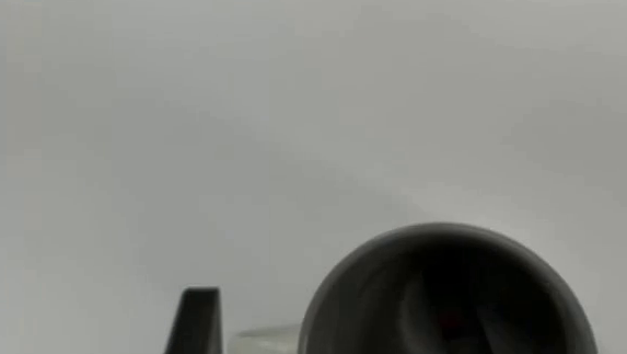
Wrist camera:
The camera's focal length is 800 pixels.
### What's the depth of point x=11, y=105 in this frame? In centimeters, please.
That's 41.3 centimeters.

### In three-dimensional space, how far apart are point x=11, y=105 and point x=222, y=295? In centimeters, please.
About 15.0 centimeters apart.

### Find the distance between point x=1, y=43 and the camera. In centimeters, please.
Estimated at 41.6 centimeters.

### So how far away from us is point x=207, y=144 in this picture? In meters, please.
It's 0.385 meters away.

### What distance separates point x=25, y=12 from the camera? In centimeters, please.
The depth is 41.3 centimeters.

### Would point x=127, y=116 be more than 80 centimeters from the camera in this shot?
no

